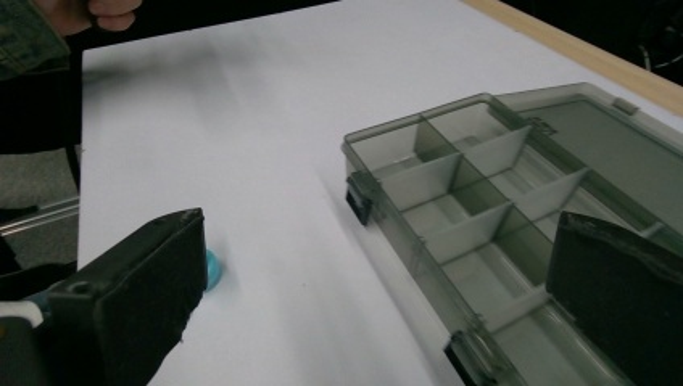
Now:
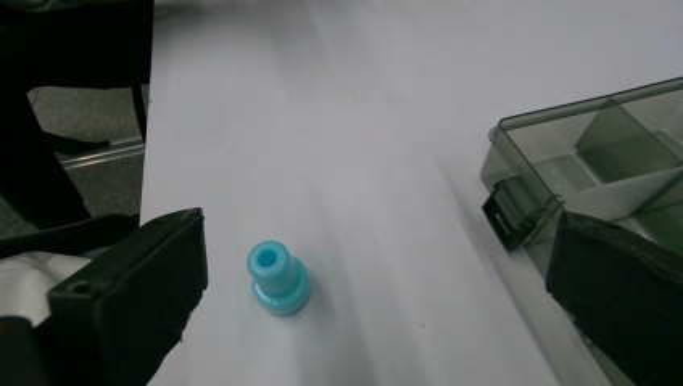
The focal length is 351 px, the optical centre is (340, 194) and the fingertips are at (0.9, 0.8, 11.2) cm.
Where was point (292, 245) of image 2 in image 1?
[208, 242]
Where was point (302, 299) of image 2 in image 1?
[214, 279]
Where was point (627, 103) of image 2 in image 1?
[432, 119]
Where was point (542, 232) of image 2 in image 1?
[381, 208]
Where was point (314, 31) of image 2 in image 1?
[225, 80]
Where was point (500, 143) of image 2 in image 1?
[347, 152]
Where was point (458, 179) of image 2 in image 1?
[331, 182]
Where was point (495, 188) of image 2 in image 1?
[348, 183]
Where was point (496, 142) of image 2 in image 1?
[345, 152]
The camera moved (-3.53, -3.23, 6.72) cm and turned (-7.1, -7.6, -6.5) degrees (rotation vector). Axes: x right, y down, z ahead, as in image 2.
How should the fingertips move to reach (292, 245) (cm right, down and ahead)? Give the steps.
Same point in image 1: (208, 242)
Lens distortion: small
With the camera's turn undone = (208, 242) rotated by (7.1, 7.6, 6.5) degrees = (258, 185)
Parallax in y = 185 - 245 = -60 px
Pixels from centre = 185 - 194 = -9 px
Depth = (focal length * move down - pixels from centre * move ahead) / parallax = (351 * (-3.23) - (-9) * 6.72) / (-60) = (-1133.73 - (-60.48)) / (-60) = -1073.25 / (-60) = 17.9 cm
Right of the camera = (x - centre x) * depth / focal length = (292 - 340) * 17.9 / 351 = -2.4 cm
Down from the camera = (y - centre y) * depth / focal length = (245 - 194) * 17.9 / 351 = 2.6 cm
From the fingertips = (right, down, depth) - fingertips = (-2.4, 2.6, 17.9) - (0.9, 0.8, 11.2) = (-3.3, 1.8, 6.7) cm
Would closing now pinch that exact spot? no
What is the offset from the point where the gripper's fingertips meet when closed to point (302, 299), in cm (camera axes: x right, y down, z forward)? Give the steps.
Same point in image 1: (214, 279)
Lens distortion: small
With the camera's turn undone = (214, 279) rotated by (7.1, 7.6, 6.5) degrees = (260, 220)
Parallax in y = 220 - 299 = -79 px
Pixels from centre = 220 - 194 = 26 px
Depth = (focal length * move down - pixels from centre * move ahead) / parallax = (351 * (-3.23) - 26 * 6.72) / (-79) = (-1133.73 - 174.72) / (-79) = -1308.45 / (-79) = 16.6 cm
Right of the camera = (x - centre x) * depth / focal length = (302 - 340) * 16.6 / 351 = -1.8 cm
Down from the camera = (y - centre y) * depth / focal length = (299 - 194) * 16.6 / 351 = 5.0 cm
From the fingertips = (right, down, depth) - fingertips = (-1.8, 5.0, 16.6) - (0.9, 0.8, 11.2) = (-2.7, 4.2, 5.4) cm
Would closing now pinch that exact spot? no
